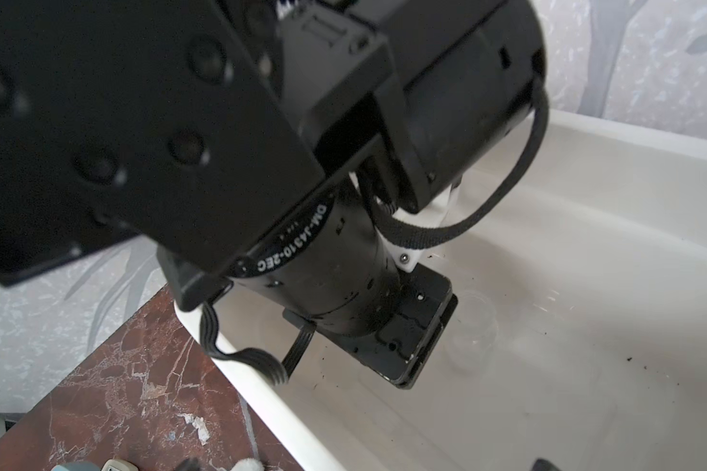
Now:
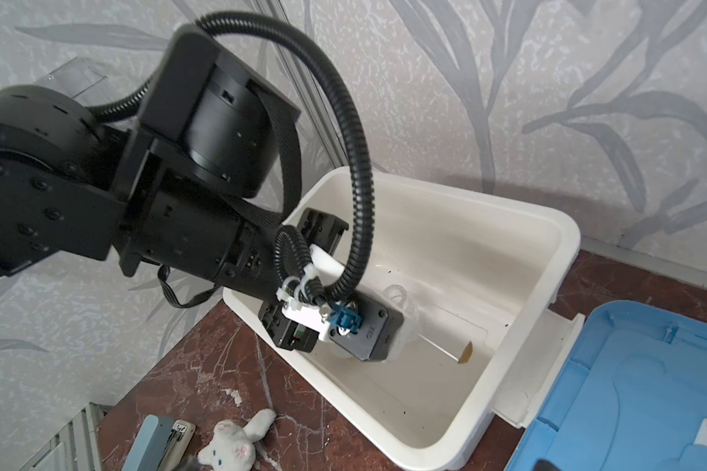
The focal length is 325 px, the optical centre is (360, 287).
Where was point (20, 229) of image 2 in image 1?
moved
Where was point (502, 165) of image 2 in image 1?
[620, 108]
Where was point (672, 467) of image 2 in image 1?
out of view
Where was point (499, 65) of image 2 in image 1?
out of view
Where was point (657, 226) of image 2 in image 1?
out of view
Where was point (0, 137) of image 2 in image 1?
moved
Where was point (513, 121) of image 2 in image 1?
[678, 29]
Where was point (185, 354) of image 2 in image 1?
[124, 351]
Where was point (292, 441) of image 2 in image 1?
out of view
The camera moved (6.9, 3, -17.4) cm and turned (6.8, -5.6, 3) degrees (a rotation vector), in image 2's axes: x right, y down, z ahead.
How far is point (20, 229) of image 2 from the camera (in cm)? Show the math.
Match in image 1: it moved, so can't triangulate
Depth by eye ≈ 15.3 cm
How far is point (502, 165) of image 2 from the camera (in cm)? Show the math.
Match in image 1: (620, 108)
Lens distortion: small, but non-square pixels can throw off triangulation
Depth by eye ≈ 49.3 cm
